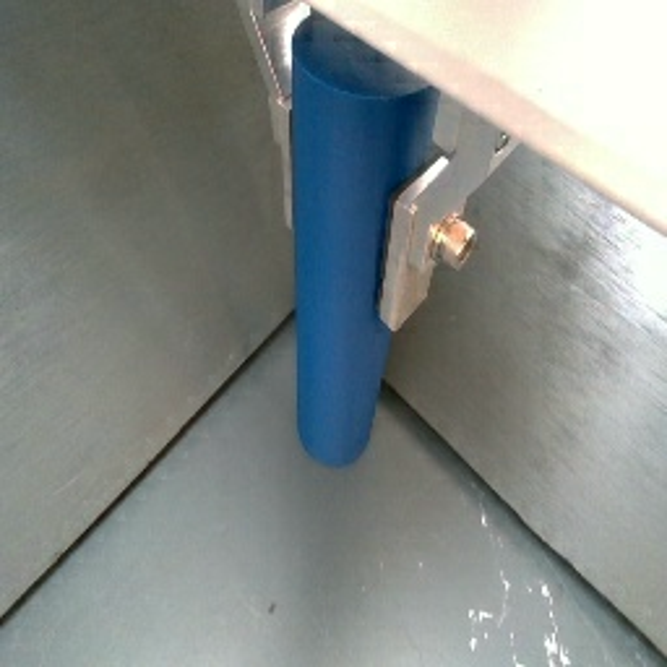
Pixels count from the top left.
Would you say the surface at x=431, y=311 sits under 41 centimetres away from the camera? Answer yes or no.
yes
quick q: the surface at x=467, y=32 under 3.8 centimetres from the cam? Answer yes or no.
no
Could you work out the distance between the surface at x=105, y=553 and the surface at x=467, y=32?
roughly 20.6 centimetres
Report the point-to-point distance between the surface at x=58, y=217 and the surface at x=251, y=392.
roughly 11.1 centimetres
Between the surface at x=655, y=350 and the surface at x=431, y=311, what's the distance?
roughly 9.6 centimetres
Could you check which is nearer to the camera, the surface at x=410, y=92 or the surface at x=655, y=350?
the surface at x=410, y=92
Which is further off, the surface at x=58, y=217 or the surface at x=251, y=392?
the surface at x=251, y=392
